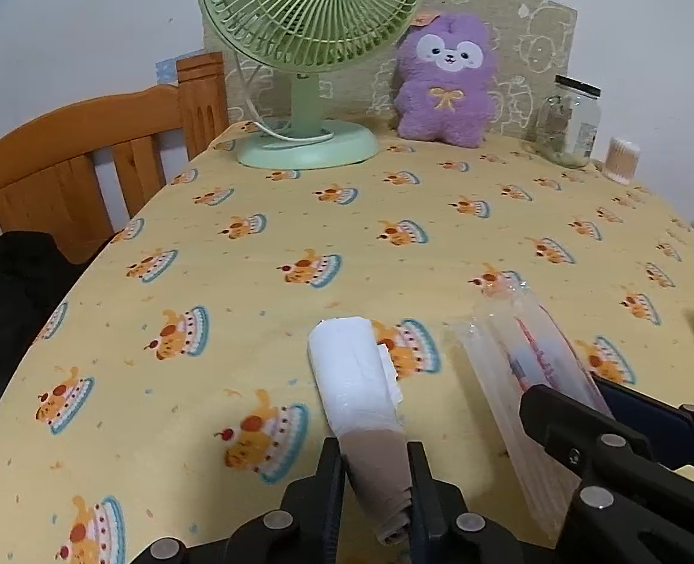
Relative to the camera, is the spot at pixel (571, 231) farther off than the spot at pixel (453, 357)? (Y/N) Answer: Y.
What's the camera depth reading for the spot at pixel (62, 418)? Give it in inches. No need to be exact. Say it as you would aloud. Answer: Five inches.
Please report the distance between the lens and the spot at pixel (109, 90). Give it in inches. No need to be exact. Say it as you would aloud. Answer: Twenty inches.
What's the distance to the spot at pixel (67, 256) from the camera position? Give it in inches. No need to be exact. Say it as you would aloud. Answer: Twenty-seven inches.
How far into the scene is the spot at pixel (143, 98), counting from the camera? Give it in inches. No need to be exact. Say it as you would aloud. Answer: Twenty inches.
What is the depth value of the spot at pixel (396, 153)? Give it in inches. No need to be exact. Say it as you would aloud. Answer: Seventeen inches.
